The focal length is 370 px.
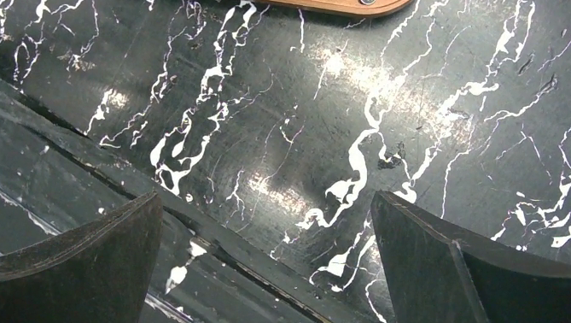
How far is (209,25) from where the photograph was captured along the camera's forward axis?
301 mm

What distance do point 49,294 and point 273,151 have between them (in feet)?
0.782

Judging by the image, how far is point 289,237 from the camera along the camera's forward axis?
0.309 meters

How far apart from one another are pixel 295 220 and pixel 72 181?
20.8 centimetres

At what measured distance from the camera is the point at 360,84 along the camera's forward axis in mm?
292

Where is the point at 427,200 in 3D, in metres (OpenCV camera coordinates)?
(0.111, 0.030, 0.294)

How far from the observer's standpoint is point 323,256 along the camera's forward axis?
0.307 meters

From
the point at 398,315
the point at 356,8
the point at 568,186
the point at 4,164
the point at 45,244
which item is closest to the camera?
the point at 45,244

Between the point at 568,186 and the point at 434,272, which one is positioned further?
the point at 568,186

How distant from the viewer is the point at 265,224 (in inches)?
12.23

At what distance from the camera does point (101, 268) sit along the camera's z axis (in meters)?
0.093

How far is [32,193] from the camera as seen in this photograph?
1.103ft

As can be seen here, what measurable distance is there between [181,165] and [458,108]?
0.228m

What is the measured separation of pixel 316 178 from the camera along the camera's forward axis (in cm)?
30.2

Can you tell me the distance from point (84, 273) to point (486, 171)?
285mm

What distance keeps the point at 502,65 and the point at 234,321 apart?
0.299 meters

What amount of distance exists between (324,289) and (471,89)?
19.5 centimetres

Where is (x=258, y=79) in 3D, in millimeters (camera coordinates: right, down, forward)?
(-23, -67, 301)

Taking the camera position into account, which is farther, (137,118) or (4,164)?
(4,164)

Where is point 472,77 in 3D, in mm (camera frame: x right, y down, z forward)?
(141, -64, 282)

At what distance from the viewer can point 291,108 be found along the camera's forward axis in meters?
0.299

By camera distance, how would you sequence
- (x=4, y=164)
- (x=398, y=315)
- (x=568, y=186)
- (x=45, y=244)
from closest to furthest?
(x=45, y=244)
(x=398, y=315)
(x=568, y=186)
(x=4, y=164)

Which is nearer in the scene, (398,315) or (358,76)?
(398,315)
